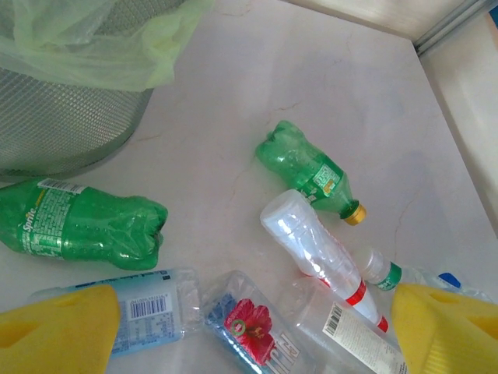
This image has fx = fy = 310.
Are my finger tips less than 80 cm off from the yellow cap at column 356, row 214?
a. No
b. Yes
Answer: b.
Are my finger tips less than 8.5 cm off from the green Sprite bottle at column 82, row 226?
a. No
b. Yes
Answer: a.
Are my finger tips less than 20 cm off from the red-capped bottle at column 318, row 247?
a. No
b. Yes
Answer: a.
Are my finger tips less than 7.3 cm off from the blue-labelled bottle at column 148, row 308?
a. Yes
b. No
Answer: b.
